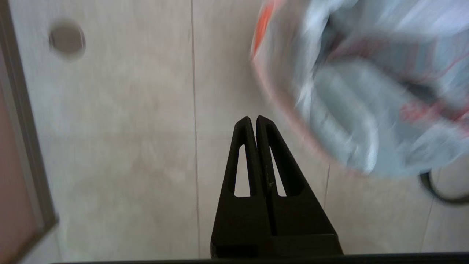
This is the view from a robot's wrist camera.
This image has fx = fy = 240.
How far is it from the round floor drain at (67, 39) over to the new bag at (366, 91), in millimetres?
495 millimetres
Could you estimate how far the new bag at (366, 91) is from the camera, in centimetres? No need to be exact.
27 centimetres
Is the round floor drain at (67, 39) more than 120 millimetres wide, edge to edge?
Nope
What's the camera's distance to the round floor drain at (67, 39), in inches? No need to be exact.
17 inches
